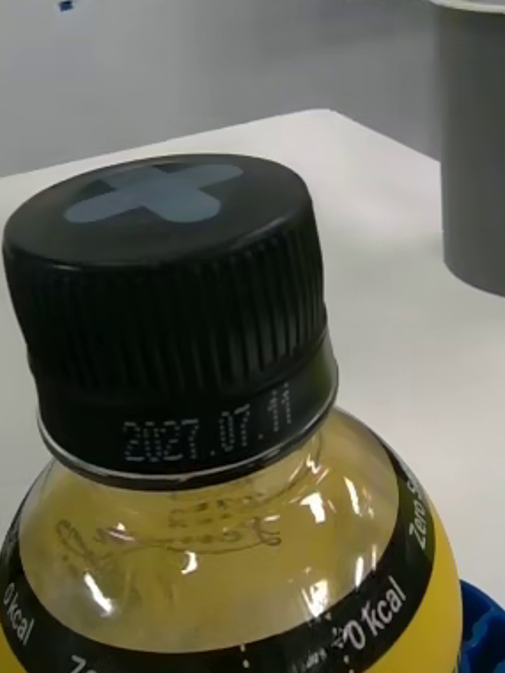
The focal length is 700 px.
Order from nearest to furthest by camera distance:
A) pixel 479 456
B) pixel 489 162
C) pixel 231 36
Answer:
pixel 479 456 → pixel 489 162 → pixel 231 36

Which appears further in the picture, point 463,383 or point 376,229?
point 376,229

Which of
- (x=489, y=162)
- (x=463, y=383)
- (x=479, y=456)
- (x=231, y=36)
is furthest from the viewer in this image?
(x=231, y=36)

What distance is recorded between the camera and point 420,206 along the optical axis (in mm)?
764

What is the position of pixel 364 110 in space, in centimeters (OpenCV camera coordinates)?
(34.3, -69.4, 215.7)

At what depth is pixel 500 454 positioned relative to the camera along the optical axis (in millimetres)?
439

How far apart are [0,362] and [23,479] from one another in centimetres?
15.2

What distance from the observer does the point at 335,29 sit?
78.33 inches

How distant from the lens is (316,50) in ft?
6.536

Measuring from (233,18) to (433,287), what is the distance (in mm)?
1487

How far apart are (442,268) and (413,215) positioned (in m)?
0.119

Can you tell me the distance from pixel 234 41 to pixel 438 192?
1285mm

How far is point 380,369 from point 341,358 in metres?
0.032

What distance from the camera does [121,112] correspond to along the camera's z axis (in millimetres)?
1838

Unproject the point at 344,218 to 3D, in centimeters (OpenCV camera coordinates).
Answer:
(9.9, -12.7, 75.7)

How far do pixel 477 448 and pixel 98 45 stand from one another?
63.45 inches

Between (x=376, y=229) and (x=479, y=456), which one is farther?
(x=376, y=229)

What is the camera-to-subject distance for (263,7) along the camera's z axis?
1.875 m

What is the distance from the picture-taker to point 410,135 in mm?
2282

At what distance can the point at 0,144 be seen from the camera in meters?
1.743

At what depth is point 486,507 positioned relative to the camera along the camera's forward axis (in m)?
0.403

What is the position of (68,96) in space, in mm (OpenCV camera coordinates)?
(-466, -607, 1763)

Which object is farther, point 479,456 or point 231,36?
point 231,36
